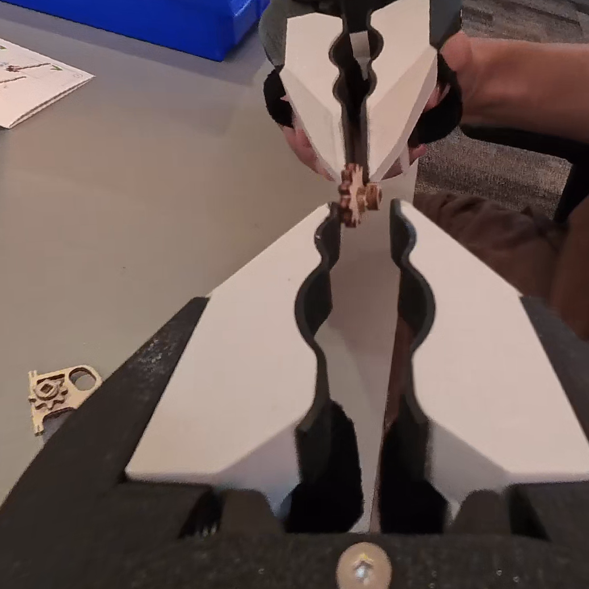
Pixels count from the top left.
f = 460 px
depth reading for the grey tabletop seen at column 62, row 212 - 32.4 centimeters.
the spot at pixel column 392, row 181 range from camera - 36.7 centimeters.
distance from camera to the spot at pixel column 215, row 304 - 9.9 centimeters.
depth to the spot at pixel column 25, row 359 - 26.7 centimeters.
